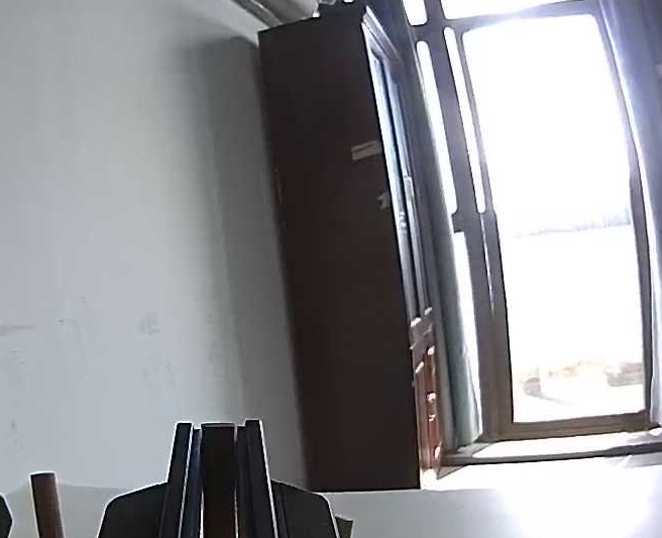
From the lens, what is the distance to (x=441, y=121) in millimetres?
3264

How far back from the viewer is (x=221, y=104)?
2.00 m

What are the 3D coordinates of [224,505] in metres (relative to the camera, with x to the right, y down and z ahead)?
(-0.018, 0.042, 0.103)

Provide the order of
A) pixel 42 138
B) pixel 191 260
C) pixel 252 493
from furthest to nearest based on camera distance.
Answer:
pixel 191 260 > pixel 42 138 > pixel 252 493

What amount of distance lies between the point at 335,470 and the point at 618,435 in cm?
156.8

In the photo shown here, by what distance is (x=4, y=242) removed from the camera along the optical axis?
1.02 meters

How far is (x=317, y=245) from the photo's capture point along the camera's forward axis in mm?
2284

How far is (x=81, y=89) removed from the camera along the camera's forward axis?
1.30 meters

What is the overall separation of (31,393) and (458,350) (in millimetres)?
2405

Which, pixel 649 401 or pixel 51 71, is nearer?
pixel 51 71

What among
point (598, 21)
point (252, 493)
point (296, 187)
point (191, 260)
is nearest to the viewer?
point (252, 493)

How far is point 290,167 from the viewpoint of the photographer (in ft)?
7.52

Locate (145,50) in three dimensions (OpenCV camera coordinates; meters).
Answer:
(-0.493, -0.610, 1.588)

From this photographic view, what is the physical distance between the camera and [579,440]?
9.561ft

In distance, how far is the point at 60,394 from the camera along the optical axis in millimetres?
1111

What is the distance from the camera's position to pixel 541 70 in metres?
3.06

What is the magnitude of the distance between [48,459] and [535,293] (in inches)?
105.36

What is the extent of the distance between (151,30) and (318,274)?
1065 mm

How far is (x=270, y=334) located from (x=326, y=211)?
1.613 feet

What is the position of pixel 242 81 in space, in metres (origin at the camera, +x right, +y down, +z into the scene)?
(-0.310, -0.694, 2.204)

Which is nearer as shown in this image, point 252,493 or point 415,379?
point 252,493

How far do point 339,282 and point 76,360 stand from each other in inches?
48.54

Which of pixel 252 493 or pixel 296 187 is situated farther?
pixel 296 187
